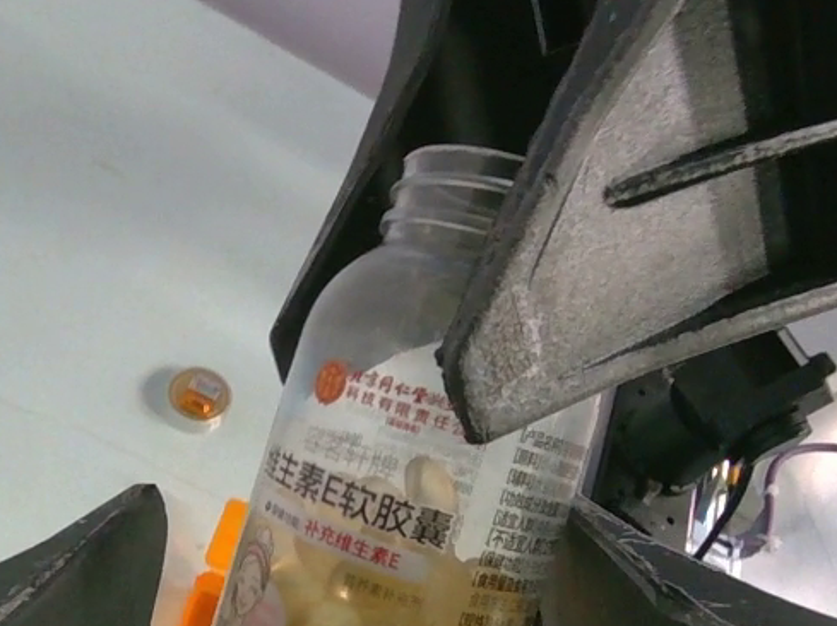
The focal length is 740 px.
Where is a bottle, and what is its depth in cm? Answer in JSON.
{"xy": [404, 520], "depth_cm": 10.5}
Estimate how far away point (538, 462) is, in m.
0.110
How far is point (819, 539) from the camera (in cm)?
55.9
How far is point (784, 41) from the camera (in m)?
0.112
